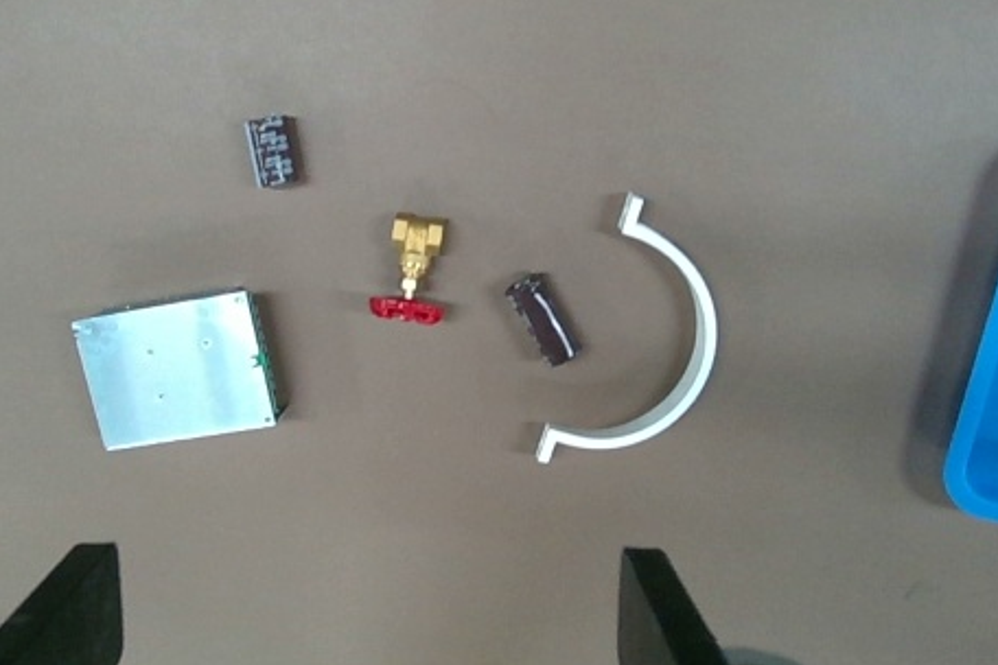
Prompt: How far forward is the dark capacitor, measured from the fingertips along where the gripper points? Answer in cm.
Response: 42.1

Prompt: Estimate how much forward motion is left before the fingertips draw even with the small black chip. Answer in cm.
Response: 42.5

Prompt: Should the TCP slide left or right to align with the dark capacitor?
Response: right

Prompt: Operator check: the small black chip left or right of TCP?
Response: left

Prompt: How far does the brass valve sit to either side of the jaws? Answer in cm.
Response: 0.4 to the right

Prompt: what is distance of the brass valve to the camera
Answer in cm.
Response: 58.1

